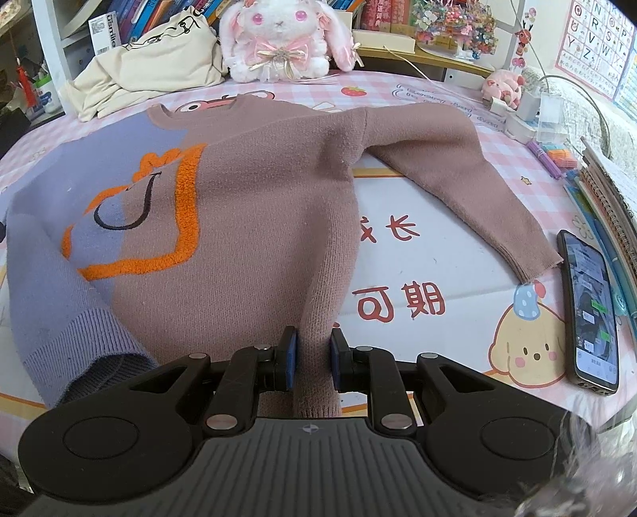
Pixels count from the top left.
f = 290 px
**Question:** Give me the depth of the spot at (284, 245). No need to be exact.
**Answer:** approx. 206 mm

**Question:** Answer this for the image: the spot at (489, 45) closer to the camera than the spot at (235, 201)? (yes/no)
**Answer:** no

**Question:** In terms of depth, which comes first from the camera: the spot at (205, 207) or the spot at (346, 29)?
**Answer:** the spot at (205, 207)

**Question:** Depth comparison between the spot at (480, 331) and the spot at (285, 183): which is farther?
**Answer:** the spot at (285, 183)

